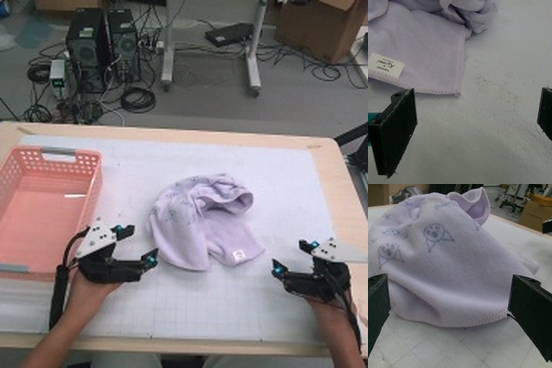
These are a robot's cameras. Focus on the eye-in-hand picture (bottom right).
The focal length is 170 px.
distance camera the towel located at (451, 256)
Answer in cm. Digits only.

16.5

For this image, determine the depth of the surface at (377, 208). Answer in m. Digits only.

0.378

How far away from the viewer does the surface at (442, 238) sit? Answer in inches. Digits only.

6.5

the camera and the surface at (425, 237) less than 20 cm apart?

Yes

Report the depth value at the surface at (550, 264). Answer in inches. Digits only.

13.0

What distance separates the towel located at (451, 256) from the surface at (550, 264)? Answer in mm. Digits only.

237

